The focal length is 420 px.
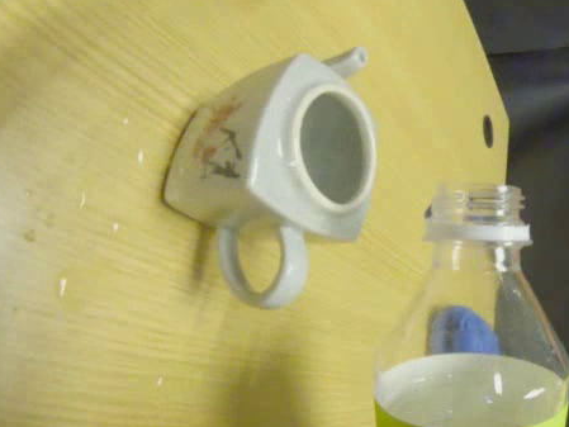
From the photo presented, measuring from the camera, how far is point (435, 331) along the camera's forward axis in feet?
0.304

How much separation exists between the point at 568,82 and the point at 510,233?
919 mm

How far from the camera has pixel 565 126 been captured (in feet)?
2.136

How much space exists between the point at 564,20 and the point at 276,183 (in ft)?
3.174

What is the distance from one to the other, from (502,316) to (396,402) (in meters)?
0.037

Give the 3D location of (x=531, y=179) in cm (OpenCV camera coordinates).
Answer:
(42.4, -8.4, 62.2)

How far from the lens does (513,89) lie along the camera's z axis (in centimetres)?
80.3

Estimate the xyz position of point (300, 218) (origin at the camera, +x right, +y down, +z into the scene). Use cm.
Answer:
(0.5, 0.2, 11.6)

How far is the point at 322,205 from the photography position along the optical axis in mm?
123

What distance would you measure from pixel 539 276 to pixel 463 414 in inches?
22.08

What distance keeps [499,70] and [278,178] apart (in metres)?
0.959

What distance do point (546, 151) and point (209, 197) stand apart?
0.724 metres

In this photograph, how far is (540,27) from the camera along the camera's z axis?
73.4cm

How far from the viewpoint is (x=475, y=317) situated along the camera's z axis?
0.089 m

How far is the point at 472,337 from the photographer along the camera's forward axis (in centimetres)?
8.6

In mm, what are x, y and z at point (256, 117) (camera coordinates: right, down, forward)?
(-10, -30, 111)

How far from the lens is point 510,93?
80.2 cm

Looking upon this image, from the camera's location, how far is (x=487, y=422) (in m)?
0.072
